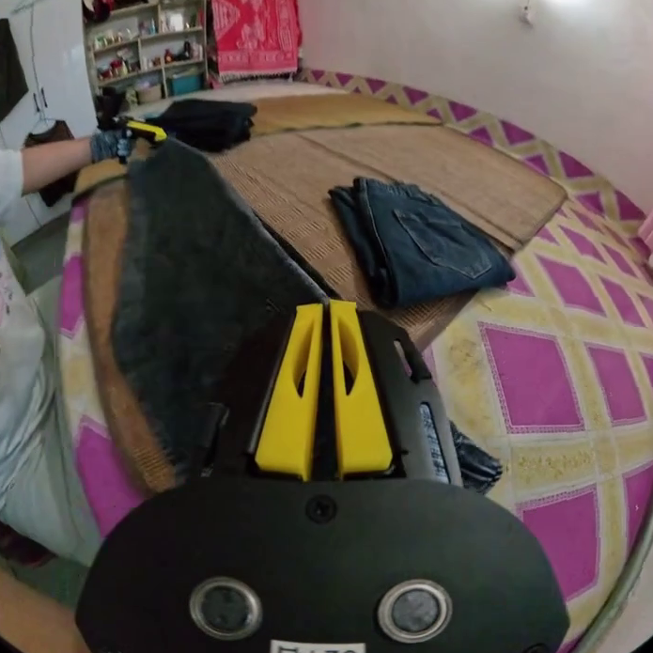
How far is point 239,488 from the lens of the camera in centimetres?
5.1

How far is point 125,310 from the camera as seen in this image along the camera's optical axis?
1.263 ft

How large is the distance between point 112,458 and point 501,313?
70.9cm

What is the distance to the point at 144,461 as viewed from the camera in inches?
10.71

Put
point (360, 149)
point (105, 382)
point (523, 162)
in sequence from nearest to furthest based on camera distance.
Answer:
point (105, 382) < point (360, 149) < point (523, 162)

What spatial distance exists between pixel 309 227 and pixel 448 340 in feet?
1.21

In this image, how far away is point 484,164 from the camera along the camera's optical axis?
1.05m

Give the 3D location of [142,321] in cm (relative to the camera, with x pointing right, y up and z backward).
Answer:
(-29.0, 0.2, -36.2)

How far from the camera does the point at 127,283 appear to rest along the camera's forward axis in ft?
1.37

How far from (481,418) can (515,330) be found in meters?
0.22

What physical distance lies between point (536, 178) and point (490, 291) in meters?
1.30

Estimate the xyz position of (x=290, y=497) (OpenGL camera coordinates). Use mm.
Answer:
(-8, -36, -50)

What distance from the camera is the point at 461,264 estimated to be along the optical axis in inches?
18.33

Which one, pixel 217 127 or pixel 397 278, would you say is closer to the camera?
pixel 397 278

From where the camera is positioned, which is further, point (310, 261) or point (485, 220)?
point (485, 220)

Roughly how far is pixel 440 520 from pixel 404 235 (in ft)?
1.70

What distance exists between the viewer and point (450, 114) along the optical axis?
152.1 cm

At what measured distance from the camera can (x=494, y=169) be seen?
1040mm

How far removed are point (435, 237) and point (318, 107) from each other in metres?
1.52

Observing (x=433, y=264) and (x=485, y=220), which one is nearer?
(x=433, y=264)

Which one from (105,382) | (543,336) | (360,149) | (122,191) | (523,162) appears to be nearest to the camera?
(105,382)

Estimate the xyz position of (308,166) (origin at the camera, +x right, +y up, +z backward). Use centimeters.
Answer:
(-6.0, 51.6, -76.7)

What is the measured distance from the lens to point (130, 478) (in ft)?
0.86
